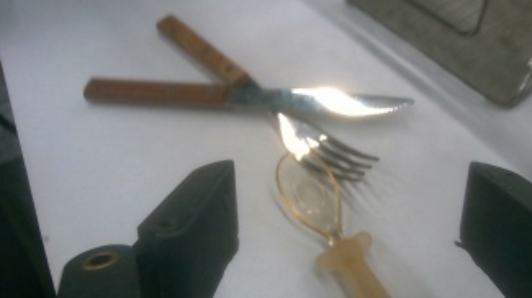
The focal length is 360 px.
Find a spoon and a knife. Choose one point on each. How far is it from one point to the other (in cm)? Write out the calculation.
Spoon: pixel (308, 187), depth ≈ 18.7 cm
Knife: pixel (313, 100), depth ≈ 21.0 cm
Difference in the image plane ≈ 4.9 cm
Depth difference = 21.0 − 18.7 = 2.3 cm
Straight-line distance = √(difference in the image plane² + depth difference²) = √(4.9² + 2.3²) = 5.4 cm
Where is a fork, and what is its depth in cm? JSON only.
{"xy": [308, 143], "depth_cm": 20.1}
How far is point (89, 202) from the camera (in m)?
0.19
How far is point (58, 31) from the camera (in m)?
0.28
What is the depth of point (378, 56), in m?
0.24
